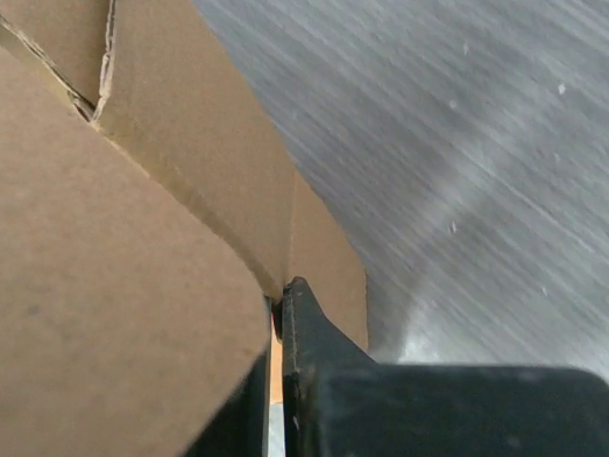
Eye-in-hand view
### Please report the distance between the lens and the surface at 597,48.
In this image, the depth of the surface at 597,48 is roughly 19.9 centimeters.

### Which is the more distant of the surface at 396,381 and the surface at 380,231?
Ranking the surface at 396,381 and the surface at 380,231 by depth, the farther comes out as the surface at 380,231.

### Which is closer: the surface at 578,414, the surface at 546,177?
Of the surface at 578,414 and the surface at 546,177, the lower depth value goes to the surface at 578,414.

### Depth reading at the surface at 457,267?
The estimated depth of the surface at 457,267 from the camera is 22.4 centimeters.

### Estimate how far from the lens the surface at 413,431 is.
The surface at 413,431 appears at a camera distance of 3.2 centimeters.

### Any idea how far the surface at 546,177 is from the surface at 380,231?
The surface at 546,177 and the surface at 380,231 sit about 7.4 centimeters from each other.

